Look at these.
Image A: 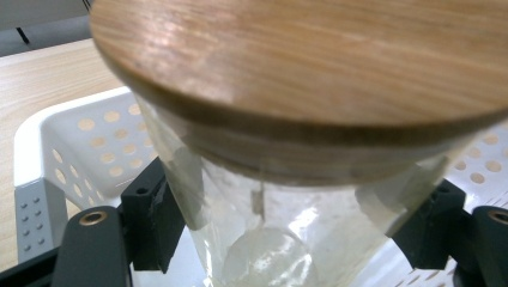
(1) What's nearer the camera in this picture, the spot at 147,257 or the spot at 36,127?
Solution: It's the spot at 147,257.
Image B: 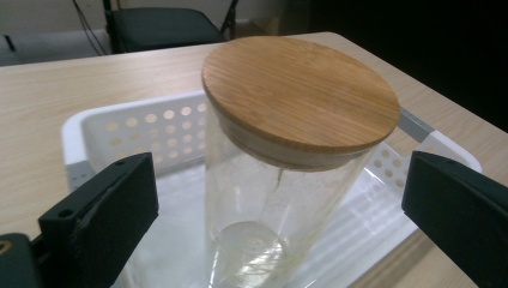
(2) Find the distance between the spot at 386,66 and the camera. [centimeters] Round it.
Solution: Close to 50cm.
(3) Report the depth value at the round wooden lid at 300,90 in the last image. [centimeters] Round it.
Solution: About 8cm from the camera.
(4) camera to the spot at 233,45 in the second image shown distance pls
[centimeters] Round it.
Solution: I'd say 10cm.
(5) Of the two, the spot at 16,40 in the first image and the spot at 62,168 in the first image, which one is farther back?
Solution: The spot at 16,40 in the first image, by depth.
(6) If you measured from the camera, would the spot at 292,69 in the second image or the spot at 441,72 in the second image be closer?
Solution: The spot at 292,69 in the second image is closer to the camera.
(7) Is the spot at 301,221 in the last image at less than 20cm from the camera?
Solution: yep
